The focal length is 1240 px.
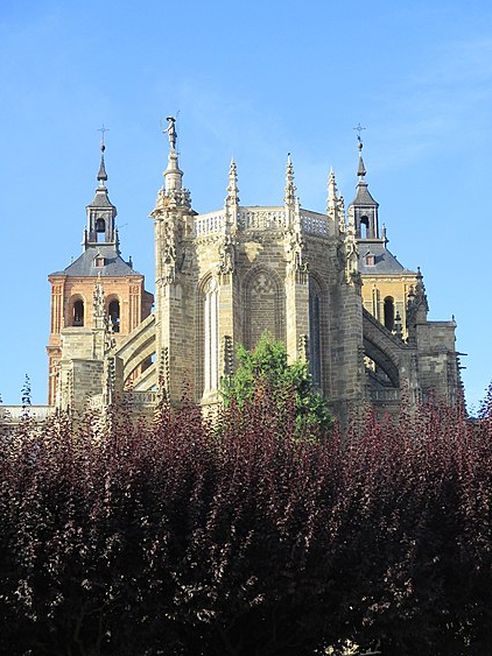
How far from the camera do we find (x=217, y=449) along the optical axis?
104 feet

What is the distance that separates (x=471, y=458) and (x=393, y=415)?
26.9 m

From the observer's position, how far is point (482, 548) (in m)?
30.5

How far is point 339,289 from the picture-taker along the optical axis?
197ft

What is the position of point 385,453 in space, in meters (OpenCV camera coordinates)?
(3.68, 3.33, 32.70)

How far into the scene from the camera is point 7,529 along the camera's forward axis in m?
27.3

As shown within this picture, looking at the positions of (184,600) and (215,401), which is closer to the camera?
(184,600)

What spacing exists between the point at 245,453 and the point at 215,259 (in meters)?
28.6

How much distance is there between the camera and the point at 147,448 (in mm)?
30302

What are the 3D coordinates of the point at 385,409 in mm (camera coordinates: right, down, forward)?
(6652, 3897, 59064)

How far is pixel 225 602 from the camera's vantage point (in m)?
28.4

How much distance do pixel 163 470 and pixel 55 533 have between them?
3238 millimetres

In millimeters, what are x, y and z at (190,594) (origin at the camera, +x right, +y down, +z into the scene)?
(-1216, 5862, 27168)

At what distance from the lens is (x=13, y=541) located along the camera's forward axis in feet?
89.2

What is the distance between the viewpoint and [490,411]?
34.1 m

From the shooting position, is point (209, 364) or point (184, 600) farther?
point (209, 364)

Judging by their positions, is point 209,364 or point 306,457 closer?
point 306,457

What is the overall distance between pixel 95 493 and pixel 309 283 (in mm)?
32736

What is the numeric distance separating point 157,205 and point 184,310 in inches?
227

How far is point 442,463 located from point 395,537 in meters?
3.10

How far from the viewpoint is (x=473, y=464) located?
31.8 metres
